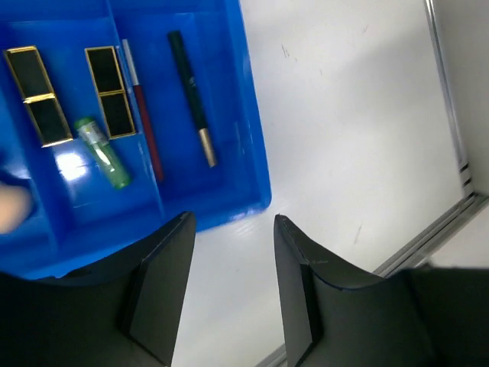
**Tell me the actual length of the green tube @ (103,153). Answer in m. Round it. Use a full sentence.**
The length of the green tube @ (103,153) is about 0.07 meters.

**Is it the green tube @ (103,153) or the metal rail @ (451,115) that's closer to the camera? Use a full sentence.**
Comparing the green tube @ (103,153) with the metal rail @ (451,115), the nearer to the camera is the green tube.

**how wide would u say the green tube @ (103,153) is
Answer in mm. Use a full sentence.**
The width of the green tube @ (103,153) is 16 millimeters.

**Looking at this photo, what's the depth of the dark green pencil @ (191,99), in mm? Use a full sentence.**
The depth of the dark green pencil @ (191,99) is 292 millimeters.

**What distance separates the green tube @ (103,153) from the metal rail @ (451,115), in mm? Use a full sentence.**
As the crow flies, the green tube @ (103,153) to the metal rail @ (451,115) is 503 millimeters.

